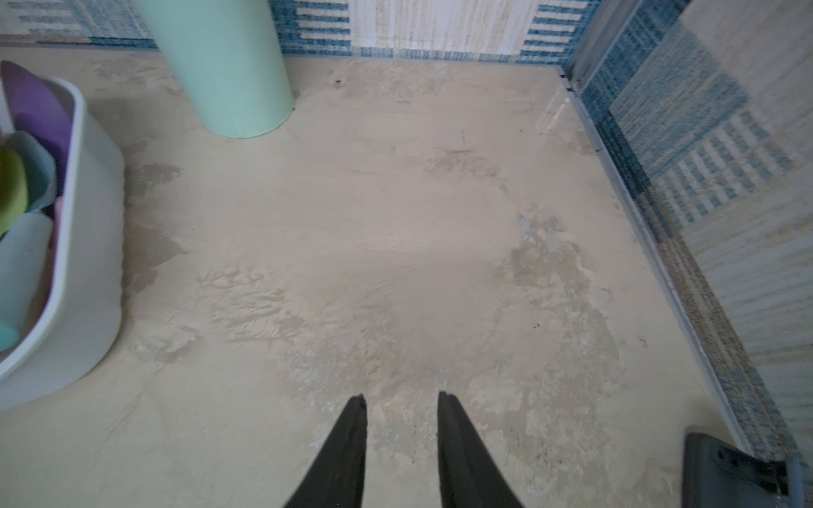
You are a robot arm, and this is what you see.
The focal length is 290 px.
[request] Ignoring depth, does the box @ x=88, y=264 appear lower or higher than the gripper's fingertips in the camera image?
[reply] higher
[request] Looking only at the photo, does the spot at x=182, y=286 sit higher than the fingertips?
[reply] yes
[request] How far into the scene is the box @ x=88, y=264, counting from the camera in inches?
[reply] 7.7
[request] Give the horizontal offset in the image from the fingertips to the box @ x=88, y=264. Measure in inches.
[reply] 8.5 left
